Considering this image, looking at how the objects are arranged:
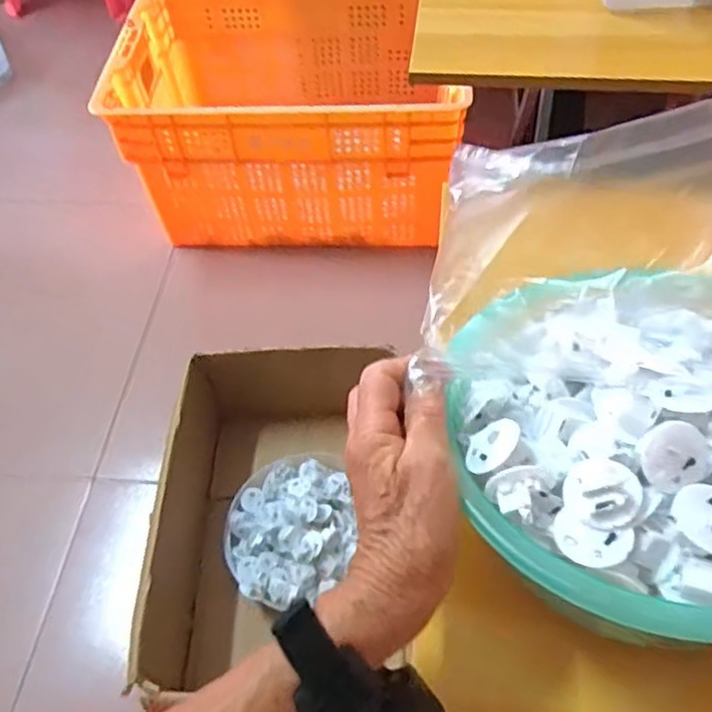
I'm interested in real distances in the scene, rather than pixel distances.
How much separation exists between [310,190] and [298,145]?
0.288ft

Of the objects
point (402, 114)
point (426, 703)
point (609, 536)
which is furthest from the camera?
point (402, 114)

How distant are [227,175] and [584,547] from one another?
0.98 metres

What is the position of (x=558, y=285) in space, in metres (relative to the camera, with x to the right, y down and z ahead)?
(0.127, -0.044, 0.427)

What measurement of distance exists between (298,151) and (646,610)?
3.022 feet

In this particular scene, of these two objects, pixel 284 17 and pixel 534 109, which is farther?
pixel 284 17

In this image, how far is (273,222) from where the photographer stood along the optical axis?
4.021 ft

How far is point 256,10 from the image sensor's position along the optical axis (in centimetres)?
127.7

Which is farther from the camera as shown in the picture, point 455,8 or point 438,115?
point 438,115

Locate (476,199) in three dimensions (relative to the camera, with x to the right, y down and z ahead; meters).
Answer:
(0.075, -0.097, 0.423)

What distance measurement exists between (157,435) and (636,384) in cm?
99.4

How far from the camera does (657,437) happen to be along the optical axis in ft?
1.04

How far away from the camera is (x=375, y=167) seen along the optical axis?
3.631 ft

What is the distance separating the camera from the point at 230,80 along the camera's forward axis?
4.490 ft

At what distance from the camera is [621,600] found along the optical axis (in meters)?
0.30

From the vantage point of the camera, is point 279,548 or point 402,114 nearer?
point 279,548

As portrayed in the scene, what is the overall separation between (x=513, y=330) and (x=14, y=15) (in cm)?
186.2

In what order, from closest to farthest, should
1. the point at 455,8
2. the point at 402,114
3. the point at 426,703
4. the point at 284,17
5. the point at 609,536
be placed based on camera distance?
the point at 609,536 < the point at 426,703 < the point at 455,8 < the point at 402,114 < the point at 284,17

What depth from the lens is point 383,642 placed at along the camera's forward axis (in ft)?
1.03

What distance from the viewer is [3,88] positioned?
1.67 metres

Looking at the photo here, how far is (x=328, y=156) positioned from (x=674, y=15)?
1.672 ft

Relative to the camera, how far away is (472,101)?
102.7 cm

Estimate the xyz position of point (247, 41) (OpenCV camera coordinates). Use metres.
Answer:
(-0.210, -0.608, 1.318)
